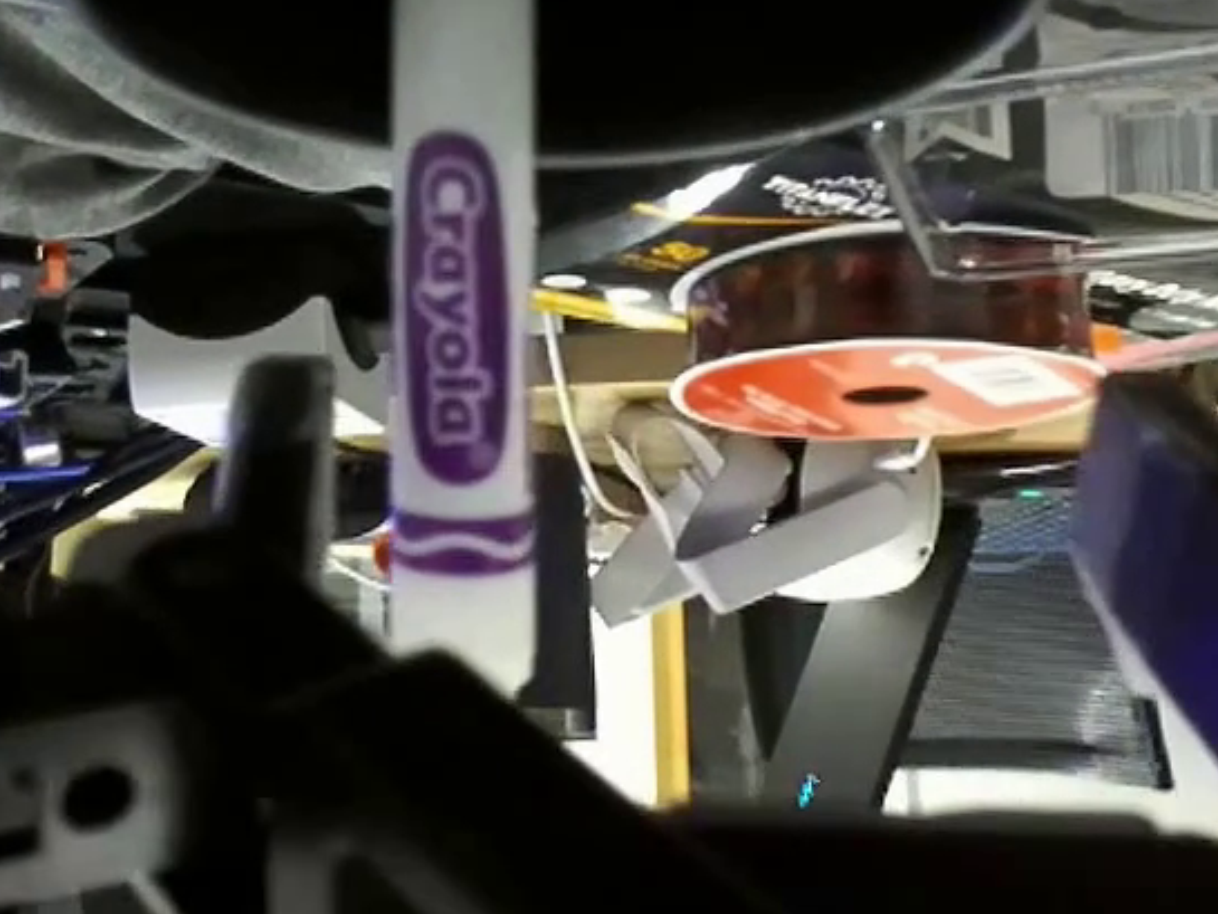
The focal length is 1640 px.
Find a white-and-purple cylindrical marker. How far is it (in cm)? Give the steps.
Location: (459, 566)
Edges: (395, 243), (532, 243)
Size in the image = 532 - 395 = 137 px
Physical size ≈ 1.3 cm
Depth = focal length * physical size / size in the image = 1640 * 1.3 / 137 = 15.6 cm
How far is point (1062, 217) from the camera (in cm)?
33.3
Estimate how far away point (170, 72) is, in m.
0.156
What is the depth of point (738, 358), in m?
0.371
